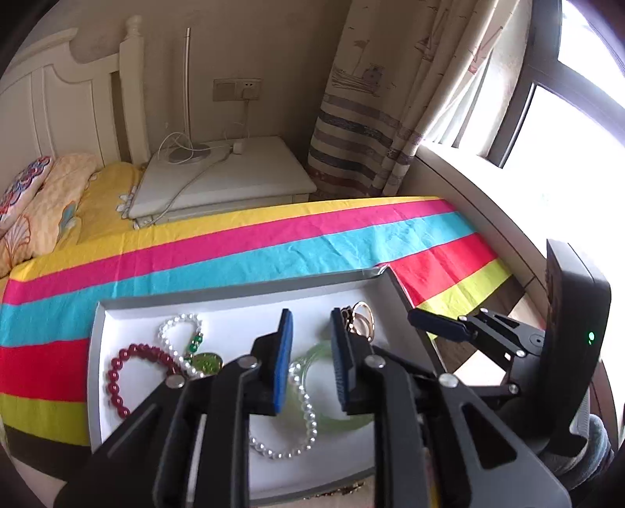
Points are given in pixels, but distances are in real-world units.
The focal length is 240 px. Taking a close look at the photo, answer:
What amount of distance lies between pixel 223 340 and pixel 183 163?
0.682m

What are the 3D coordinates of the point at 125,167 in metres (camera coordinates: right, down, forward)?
(-0.653, -0.319, 0.614)

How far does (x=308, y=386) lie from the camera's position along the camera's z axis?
174 millimetres

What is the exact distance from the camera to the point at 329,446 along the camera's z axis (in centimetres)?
14.1

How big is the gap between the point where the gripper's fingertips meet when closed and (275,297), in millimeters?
93

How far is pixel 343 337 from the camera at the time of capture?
0.307ft

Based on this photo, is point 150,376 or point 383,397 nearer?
point 383,397

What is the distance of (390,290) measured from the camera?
0.232 meters

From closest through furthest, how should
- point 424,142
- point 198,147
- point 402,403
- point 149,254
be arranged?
1. point 402,403
2. point 149,254
3. point 424,142
4. point 198,147

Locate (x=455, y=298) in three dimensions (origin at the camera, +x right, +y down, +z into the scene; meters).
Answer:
(0.184, 0.052, 0.264)

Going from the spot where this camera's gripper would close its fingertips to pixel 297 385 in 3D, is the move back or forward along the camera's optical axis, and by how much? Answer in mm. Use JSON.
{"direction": "forward", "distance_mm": 28}

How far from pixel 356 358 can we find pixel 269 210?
26.7cm

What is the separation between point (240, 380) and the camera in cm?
6.5

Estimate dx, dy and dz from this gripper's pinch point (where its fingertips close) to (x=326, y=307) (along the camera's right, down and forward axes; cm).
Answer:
(1.5, 1.3, 9.7)

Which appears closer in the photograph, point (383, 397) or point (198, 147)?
point (383, 397)

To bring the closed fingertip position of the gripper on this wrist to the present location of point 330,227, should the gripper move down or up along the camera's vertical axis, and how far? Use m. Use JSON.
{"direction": "up", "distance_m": 0.074}

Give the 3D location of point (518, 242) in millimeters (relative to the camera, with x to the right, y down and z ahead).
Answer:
(374, -27, 314)

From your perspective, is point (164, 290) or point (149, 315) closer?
point (149, 315)

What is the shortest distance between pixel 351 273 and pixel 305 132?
87.5 cm

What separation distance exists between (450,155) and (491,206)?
20.3 centimetres

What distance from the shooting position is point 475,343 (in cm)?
15.1

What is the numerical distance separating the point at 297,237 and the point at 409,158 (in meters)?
0.361

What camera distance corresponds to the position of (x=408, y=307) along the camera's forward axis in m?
0.210

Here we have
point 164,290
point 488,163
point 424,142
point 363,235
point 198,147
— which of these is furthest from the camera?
point 198,147

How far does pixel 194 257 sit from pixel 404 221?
0.997 ft

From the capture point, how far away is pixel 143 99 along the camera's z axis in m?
0.537

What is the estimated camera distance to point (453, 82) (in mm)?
314
